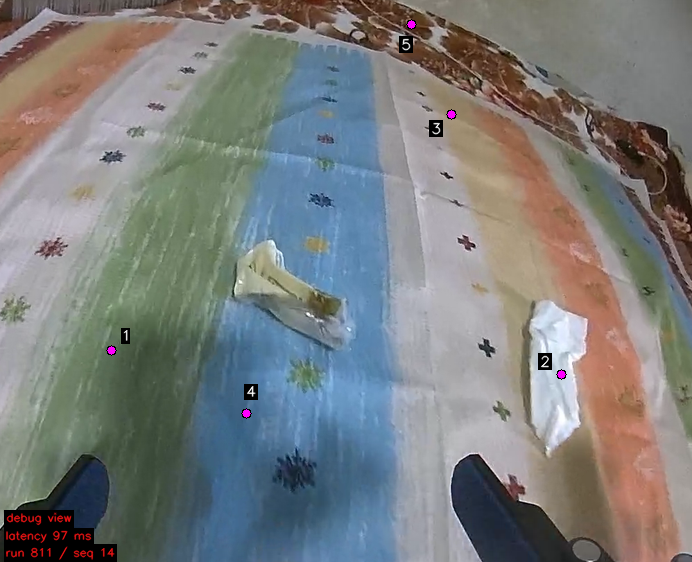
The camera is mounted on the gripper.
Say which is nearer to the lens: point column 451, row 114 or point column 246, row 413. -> point column 246, row 413
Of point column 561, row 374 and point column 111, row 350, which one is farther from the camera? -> point column 561, row 374
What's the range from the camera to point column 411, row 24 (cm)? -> 86.7
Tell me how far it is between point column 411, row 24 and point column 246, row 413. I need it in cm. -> 96.2
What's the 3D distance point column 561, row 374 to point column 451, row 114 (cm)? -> 46.2
